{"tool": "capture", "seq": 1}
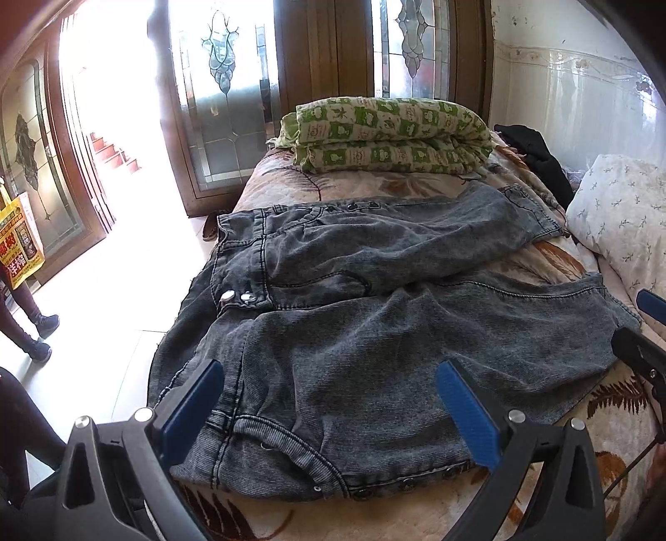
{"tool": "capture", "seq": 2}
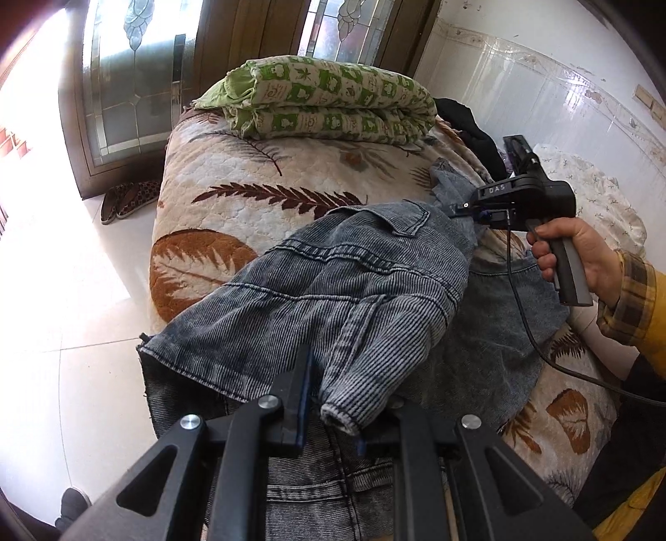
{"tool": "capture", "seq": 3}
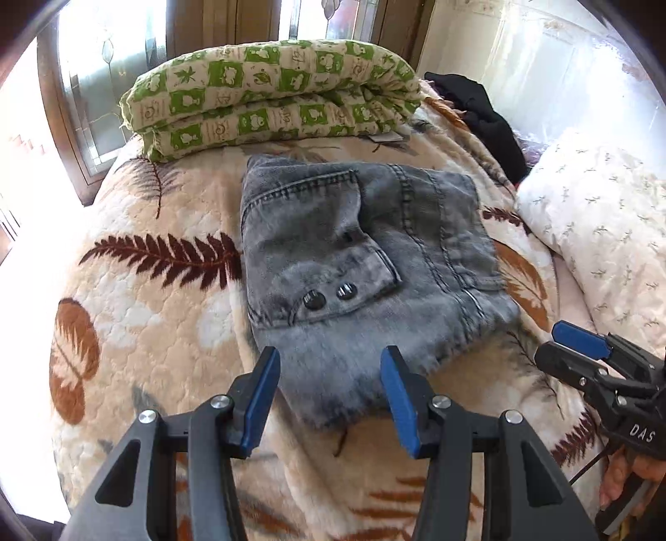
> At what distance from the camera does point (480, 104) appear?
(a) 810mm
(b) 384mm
(b) 384mm
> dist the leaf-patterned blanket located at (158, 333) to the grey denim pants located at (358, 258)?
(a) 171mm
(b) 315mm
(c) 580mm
(a) 171mm
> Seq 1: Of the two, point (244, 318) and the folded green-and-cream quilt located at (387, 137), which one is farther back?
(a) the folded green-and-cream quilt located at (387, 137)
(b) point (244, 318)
(a) the folded green-and-cream quilt located at (387, 137)
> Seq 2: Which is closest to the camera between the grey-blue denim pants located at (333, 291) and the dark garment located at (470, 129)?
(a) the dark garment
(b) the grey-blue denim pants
(b) the grey-blue denim pants
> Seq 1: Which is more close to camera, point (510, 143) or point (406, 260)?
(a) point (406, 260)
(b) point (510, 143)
(a) point (406, 260)
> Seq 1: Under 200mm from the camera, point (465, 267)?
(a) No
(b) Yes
(a) No
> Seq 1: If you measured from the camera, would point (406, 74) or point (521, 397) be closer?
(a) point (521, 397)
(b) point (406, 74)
(a) point (521, 397)
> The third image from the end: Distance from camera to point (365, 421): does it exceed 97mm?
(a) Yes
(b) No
(a) Yes
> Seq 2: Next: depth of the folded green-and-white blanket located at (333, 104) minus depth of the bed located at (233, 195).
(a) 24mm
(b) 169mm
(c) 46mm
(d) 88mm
(d) 88mm
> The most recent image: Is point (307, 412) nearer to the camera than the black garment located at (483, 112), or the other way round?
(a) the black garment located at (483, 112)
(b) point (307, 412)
(b) point (307, 412)
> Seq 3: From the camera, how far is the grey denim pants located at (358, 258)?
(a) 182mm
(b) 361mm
(a) 182mm
